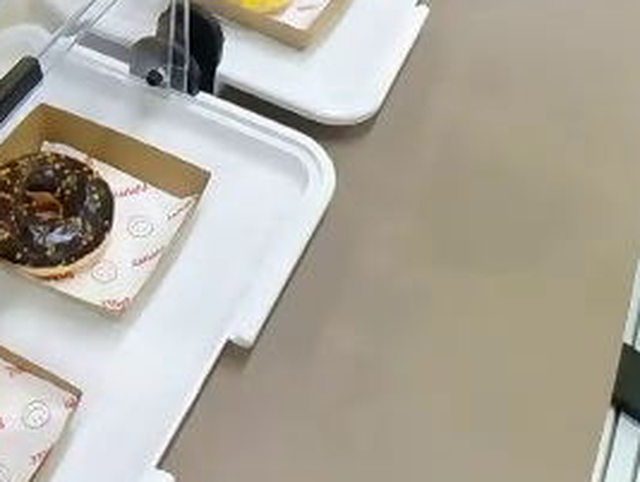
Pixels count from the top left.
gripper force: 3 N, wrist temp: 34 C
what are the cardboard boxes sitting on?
They're on smooth white tray-like surfaces with rounded corners.
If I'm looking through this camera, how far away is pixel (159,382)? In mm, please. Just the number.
529
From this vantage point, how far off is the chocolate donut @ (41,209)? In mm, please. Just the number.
554
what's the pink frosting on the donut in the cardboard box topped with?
The frosting is dark chocolate brown, not pink, and it's topped with small yellowish bits.
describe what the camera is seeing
A chocolate-glazed donut with small yellowish bits on top sits in a paper-lined cardboard box on a white tray-like surface, with parts of other boxes in view and a plain brownish surface to the right.
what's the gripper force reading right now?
3 N
